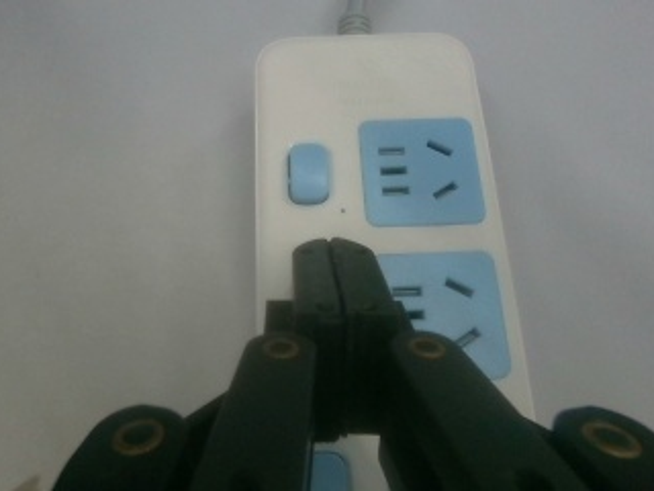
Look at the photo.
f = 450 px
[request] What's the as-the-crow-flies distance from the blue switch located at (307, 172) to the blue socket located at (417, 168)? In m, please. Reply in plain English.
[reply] The distance is about 0.033 m.
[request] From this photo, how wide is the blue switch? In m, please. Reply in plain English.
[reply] Best guess: 0.012 m.
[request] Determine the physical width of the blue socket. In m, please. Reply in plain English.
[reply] 0.034 m, roughly.
